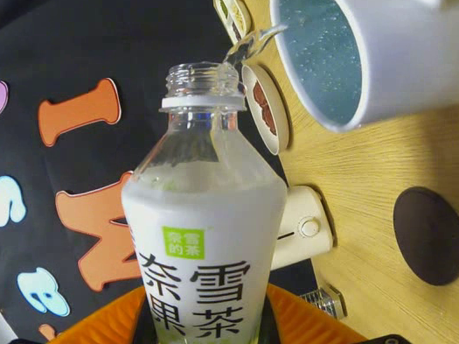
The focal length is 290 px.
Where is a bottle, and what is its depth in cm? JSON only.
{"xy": [202, 191], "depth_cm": 8.2}
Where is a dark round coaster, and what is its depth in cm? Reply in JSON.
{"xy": [415, 204], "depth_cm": 18.5}
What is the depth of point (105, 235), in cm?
74.8
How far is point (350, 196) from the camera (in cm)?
32.4
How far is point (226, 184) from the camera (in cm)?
8.4
